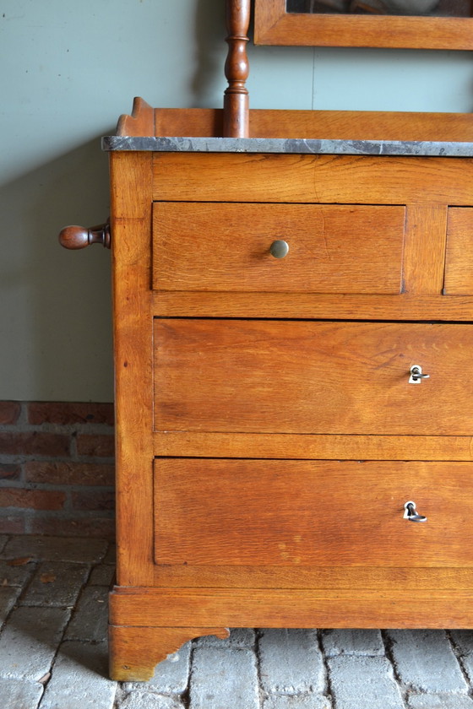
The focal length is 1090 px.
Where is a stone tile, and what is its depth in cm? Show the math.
Location: (424, 659)
Endpoints: (388, 630), (464, 692)
Span in pixels = sqrt((464 - 388)^2 + (692 - 630)^2) = 98 px
True span ≈ 16.0 cm
Distance from the camera = focal length * true span / span in pixels = 1090 * 16.0 / 98 = 178.0 cm
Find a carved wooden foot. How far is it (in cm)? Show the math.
Location: (148, 648)
Endpoints: (110, 660), (226, 628)
Span in pixels = sqrt((226 - 110)^2 + (660 - 628)^2) = 120 px
True span ≈ 18.9 cm
Distance from the camera = focal length * true span / span in pixels = 1090 * 18.9 / 120 = 171.7 cm
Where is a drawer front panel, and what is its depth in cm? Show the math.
Location: (251, 240)
Endpoints: (153, 245), (401, 250)
Span in pixels = sqrt((401 - 153)^2 + (250 - 245)^2) = 248 px
True span ≈ 36.0 cm
Distance from the camera = focal length * true span / span in pixels = 1090 * 36.0 / 248 = 158.2 cm
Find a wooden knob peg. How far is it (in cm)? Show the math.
Location: (85, 236)
Endpoints: (59, 239), (111, 234)
Span in pixels = sqrt((111 - 59)^2 + (239 - 234)^2) = 52 px
True span ≈ 7.6 cm
Distance from the camera = focal length * true span / span in pixels = 1090 * 7.6 / 52 = 159.3 cm
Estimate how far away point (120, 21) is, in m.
1.945
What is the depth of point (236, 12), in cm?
188.0
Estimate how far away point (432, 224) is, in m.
1.581
